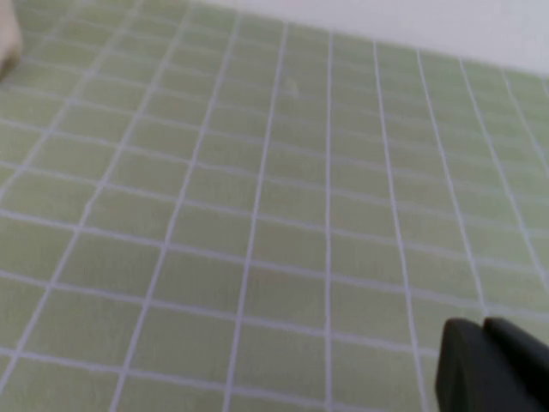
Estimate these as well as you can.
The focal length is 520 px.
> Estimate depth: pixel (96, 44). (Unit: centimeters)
about 44.7 centimeters
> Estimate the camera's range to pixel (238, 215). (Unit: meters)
about 0.340 meters
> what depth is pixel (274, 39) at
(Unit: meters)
about 0.530 meters
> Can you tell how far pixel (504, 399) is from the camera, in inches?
about 3.2 inches
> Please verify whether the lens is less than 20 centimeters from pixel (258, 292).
no
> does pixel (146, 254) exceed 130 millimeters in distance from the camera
yes
